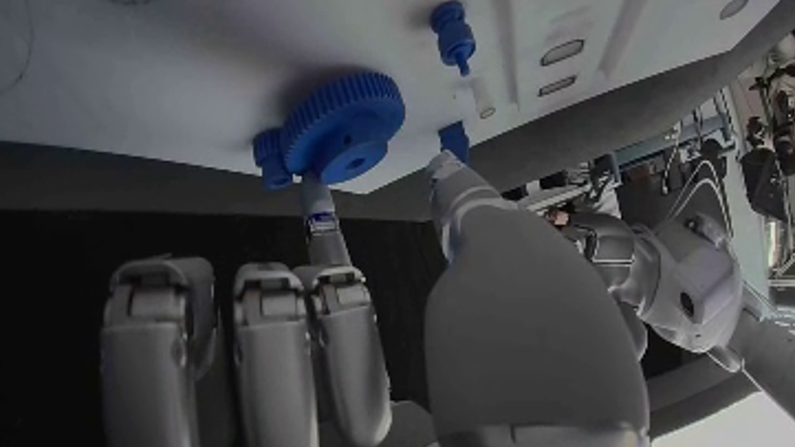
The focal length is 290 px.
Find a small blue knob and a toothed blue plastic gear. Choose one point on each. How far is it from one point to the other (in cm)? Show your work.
Small blue knob: at (456, 38), depth ≈ 9.2 cm
Toothed blue plastic gear: at (342, 131), depth ≈ 12.3 cm
Offset in the image plane ≈ 4.8 cm
Depth offset = 12.3 − 9.2 = 3.1 cm
Total distance = √(offset in the image plane² + depth offset²) = √(4.8² + 3.1²) = 5.7 cm
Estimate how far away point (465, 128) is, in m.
0.206
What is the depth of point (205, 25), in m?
0.068
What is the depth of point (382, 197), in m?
0.340
